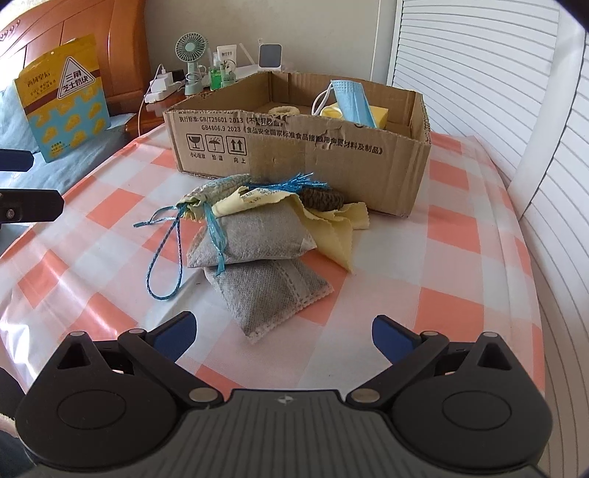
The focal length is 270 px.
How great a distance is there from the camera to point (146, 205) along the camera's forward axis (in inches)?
9.97

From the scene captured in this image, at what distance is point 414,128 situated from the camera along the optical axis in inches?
12.25

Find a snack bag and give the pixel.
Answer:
(64,99)

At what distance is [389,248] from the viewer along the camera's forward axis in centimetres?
20.9

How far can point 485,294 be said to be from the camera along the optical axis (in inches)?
6.78

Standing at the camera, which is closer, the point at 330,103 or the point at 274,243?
the point at 274,243

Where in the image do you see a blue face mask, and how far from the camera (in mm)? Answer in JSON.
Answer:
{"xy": [352, 103], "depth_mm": 201}

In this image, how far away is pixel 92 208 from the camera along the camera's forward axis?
255mm

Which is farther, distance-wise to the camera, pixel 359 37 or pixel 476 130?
pixel 359 37

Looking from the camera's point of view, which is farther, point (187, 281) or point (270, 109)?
point (270, 109)

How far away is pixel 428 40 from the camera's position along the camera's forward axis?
1.622 feet

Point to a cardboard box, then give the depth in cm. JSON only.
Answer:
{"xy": [295, 151], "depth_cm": 21.9}

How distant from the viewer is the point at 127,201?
0.259m

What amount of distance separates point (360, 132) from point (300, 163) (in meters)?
0.060

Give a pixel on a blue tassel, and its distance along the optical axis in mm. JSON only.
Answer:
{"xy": [295, 183], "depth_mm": 208}

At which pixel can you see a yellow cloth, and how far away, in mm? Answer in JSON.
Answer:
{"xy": [335, 228], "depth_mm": 207}

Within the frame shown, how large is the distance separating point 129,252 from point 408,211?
0.242m

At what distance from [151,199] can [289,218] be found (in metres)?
0.170

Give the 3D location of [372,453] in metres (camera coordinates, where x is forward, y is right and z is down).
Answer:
(0.039, 0.016, 0.038)

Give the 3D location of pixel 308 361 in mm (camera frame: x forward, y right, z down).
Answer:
(150, 13, 63)

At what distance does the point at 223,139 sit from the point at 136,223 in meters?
0.114

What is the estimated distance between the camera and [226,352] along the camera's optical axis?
15.3cm
